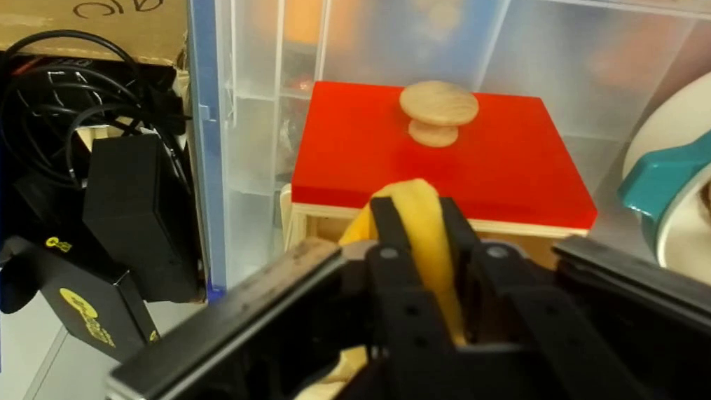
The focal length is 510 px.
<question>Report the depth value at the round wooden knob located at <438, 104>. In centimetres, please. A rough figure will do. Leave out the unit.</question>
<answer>21</answer>
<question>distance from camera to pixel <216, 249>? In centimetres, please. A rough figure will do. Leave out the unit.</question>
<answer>38</answer>
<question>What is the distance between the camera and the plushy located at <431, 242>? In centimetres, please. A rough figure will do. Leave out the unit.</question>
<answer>15</answer>
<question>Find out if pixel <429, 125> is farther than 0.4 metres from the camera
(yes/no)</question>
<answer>No</answer>
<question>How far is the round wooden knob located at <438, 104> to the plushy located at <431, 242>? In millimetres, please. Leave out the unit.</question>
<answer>84</answer>
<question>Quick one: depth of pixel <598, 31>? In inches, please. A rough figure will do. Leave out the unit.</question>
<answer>10</answer>
